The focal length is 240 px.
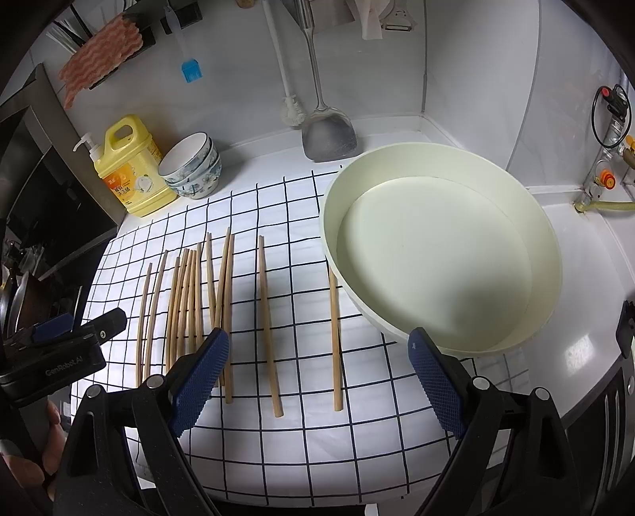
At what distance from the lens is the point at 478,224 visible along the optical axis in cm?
27.5

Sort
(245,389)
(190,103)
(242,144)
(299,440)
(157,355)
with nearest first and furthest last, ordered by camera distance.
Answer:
(299,440)
(245,389)
(157,355)
(190,103)
(242,144)

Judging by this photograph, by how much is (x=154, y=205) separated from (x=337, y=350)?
471mm

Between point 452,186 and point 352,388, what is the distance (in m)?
0.311

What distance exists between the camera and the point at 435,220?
288 millimetres

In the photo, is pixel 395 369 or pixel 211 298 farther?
pixel 211 298

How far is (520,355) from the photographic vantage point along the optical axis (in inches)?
7.95

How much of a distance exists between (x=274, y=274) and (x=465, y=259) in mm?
239

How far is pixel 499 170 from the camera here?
0.824 ft

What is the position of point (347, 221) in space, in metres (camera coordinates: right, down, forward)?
(0.037, -0.062, 0.303)

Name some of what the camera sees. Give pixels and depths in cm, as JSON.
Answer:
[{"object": "basin", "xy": [437, 254], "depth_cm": 26.3}]

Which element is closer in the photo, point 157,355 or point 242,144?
point 157,355

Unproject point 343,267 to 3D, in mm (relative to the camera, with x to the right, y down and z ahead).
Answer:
(27, -3, 265)

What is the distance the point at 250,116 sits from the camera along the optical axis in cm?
39.7

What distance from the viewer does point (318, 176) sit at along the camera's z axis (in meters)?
0.372

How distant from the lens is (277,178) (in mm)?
420

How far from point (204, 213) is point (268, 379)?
0.975ft

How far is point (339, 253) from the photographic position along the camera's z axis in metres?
0.278
